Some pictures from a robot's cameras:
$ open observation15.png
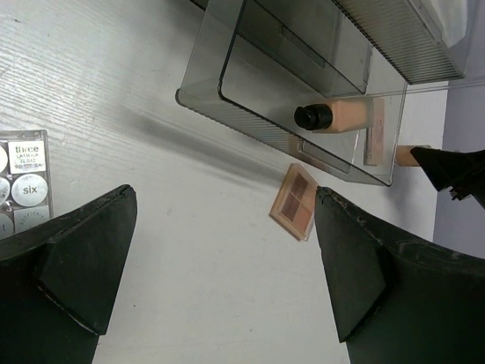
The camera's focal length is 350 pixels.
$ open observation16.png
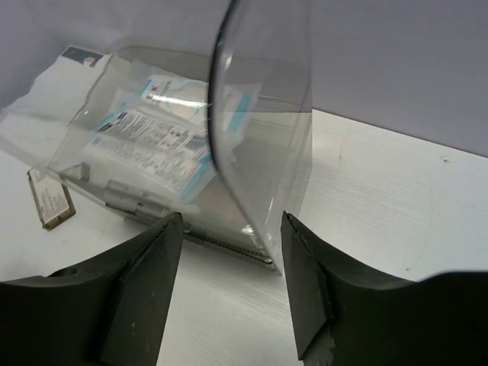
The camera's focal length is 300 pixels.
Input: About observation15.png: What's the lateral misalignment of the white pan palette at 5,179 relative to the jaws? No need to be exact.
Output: left by 5 inches
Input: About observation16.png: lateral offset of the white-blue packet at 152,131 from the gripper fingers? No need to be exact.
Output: left by 3 inches
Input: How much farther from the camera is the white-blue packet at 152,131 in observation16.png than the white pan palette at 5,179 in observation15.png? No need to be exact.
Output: 3 inches
